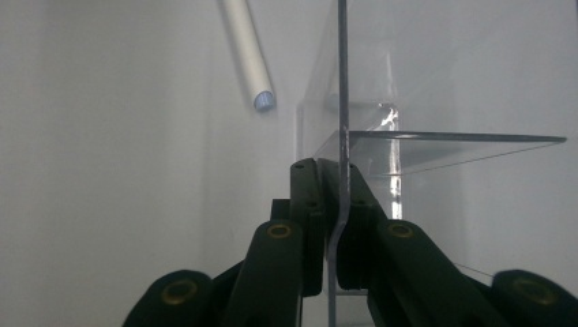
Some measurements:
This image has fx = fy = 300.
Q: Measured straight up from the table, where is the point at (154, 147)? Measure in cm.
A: 0.0 centimeters
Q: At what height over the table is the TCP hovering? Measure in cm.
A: 5.6 centimeters
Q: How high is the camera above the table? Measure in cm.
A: 16.7 centimeters
